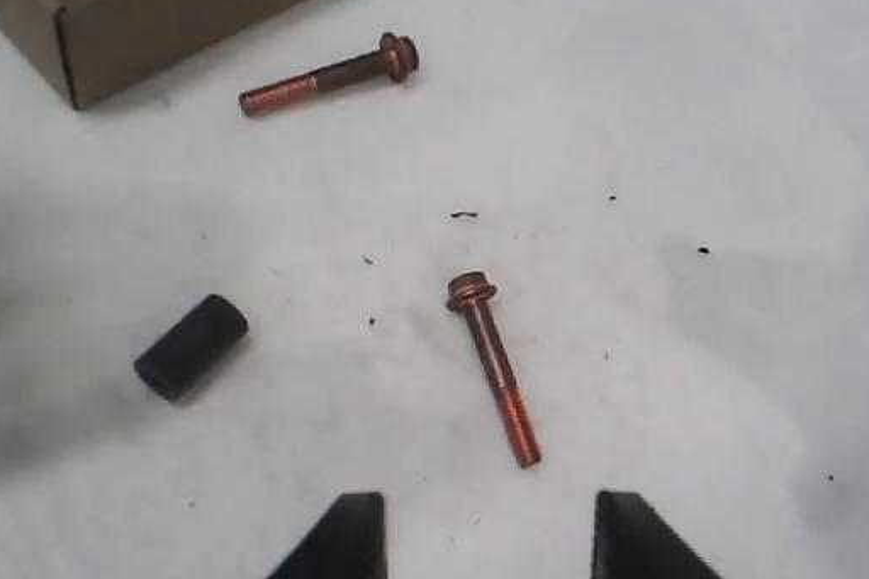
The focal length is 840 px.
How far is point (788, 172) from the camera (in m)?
0.388
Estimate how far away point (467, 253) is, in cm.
31.7
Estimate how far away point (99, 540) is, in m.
0.241
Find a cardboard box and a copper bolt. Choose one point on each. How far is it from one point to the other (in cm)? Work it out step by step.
Cardboard box: at (97, 34), depth ≈ 26.6 cm
Copper bolt: at (470, 289), depth ≈ 29.9 cm
Difference in the image plane ≈ 14.1 cm
Depth difference = 29.9 - 26.6 = 3.3 cm
Total distance = sqrt(difference in the image plane^2 + depth difference^2) = sqrt(14.1^2 + 3.3^2) = 14.5 cm
